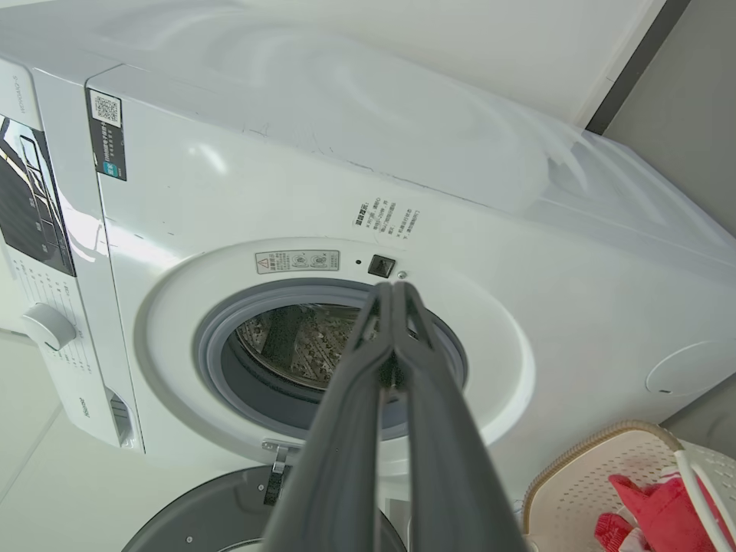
Q: how far away is point column 458, row 179 from the camera in this shot
Measure in centimetres.
A: 31.7
Q: How far back from point column 385, row 205 is point column 604, row 532 along the optical axis, in centimetres?
A: 22.6
Q: Depth of point column 227, row 460 minus depth of point column 609, row 215, in centimetres?
A: 24.6
Q: Depth estimate for point column 64, row 132, please. Measure in centimetres.
A: 28.2
Q: depth from camera for point column 658, row 395
Measure in centimetres.
A: 45.0
